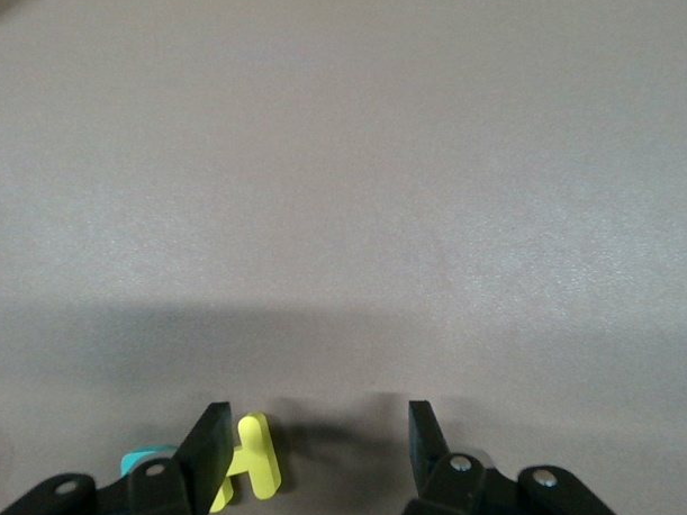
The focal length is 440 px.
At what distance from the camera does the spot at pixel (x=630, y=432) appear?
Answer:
Maybe 16.5 centimeters.
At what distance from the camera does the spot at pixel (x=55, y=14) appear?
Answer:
Maybe 20.2 centimeters.
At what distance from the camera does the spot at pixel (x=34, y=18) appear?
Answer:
Maybe 20.3 centimeters.
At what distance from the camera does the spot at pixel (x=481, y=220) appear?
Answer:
Maybe 17.7 centimeters.
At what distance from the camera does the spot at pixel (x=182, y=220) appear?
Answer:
Maybe 18.7 centimeters.
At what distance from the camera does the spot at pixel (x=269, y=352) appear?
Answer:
Maybe 17.9 centimeters.
